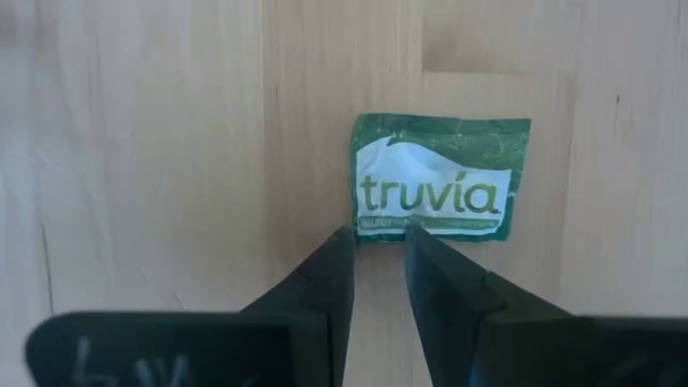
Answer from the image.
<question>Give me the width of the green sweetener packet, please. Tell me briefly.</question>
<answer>0.033 meters wide.</answer>
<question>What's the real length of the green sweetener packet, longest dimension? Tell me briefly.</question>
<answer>It's 0.047 meters long.</answer>
